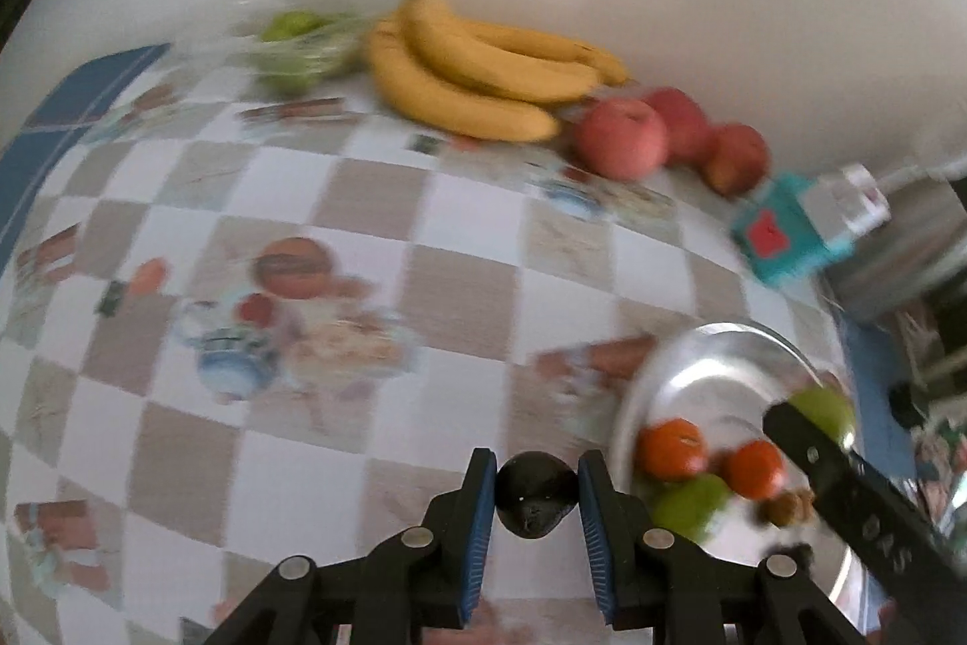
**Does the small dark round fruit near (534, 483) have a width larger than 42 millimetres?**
No.

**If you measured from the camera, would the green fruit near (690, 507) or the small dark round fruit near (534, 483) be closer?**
small dark round fruit

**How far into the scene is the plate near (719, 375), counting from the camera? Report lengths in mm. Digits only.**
261

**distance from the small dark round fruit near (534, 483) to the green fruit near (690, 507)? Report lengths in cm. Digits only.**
11.9

